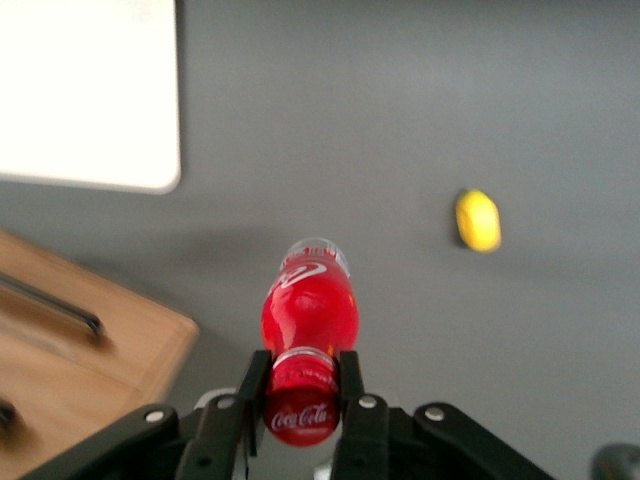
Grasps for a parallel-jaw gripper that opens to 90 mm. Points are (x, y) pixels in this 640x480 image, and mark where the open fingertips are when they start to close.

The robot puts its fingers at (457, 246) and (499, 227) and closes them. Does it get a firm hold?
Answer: Yes

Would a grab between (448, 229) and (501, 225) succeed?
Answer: Yes

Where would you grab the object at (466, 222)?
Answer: [[450, 227], [499, 217]]

